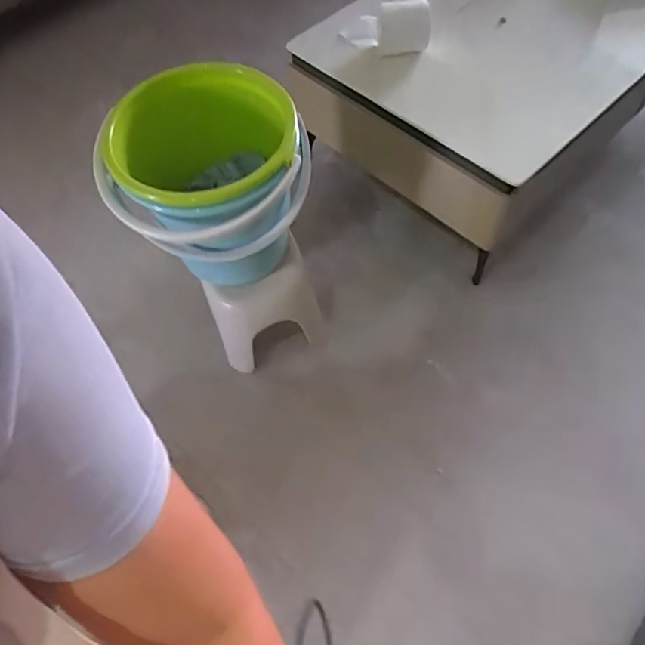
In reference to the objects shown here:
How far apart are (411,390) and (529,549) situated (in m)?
0.418

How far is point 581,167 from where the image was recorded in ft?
3.963

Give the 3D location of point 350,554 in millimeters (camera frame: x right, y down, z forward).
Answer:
(62, 509, 1135)

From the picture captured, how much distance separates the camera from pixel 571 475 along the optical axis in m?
1.182

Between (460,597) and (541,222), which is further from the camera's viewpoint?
(541,222)

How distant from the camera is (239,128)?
39.50 inches

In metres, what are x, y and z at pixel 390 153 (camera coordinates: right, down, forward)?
(0.165, -0.413, 1.266)

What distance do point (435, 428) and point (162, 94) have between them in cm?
95.3

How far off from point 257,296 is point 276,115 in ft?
1.204

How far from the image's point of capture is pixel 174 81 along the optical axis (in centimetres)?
105.4

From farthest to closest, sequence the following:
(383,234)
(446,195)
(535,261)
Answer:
(383,234) → (535,261) → (446,195)

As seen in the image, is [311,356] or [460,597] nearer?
[460,597]

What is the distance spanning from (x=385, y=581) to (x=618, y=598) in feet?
1.482

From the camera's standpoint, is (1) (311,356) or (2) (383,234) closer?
(1) (311,356)

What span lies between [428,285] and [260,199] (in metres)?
0.739

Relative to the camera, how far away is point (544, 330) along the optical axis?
139.7 cm

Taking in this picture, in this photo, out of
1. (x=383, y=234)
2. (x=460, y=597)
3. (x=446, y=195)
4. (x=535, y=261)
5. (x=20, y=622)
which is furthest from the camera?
(x=383, y=234)

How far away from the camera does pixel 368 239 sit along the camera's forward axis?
1.464 m

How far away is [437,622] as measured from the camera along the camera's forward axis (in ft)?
3.412

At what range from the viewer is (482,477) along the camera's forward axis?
1.163 metres

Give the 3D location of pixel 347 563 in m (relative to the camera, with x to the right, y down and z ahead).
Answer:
(0.055, 0.524, 1.128)

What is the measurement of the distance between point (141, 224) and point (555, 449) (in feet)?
3.324

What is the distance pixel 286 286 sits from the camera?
1092 mm
